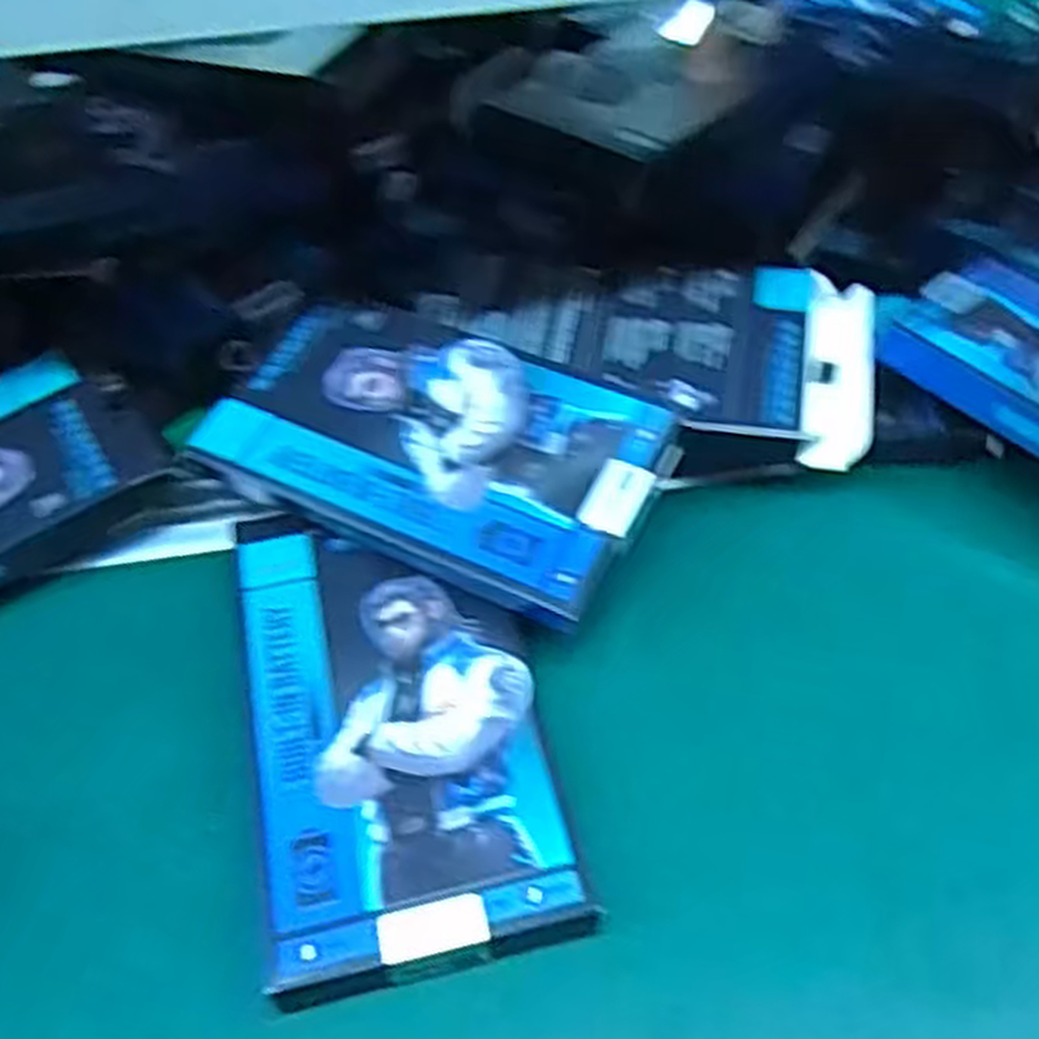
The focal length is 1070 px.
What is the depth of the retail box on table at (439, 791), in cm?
35.3
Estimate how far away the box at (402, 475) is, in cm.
40.8
